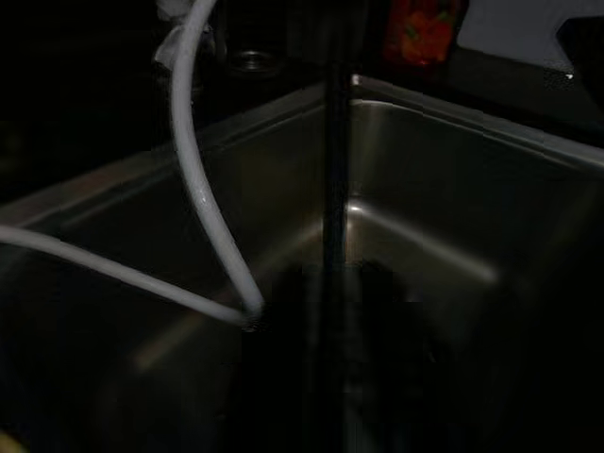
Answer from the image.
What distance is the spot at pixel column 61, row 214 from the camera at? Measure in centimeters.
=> About 28.4 centimeters from the camera.
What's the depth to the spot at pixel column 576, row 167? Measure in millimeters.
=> Close to 443 millimeters.
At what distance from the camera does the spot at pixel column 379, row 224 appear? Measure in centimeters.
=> Looks like 60.8 centimeters.
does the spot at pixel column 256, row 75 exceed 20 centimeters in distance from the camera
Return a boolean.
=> True
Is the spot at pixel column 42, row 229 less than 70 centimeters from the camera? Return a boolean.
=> True
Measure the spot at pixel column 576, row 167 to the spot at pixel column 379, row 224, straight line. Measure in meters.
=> Around 0.265 meters.
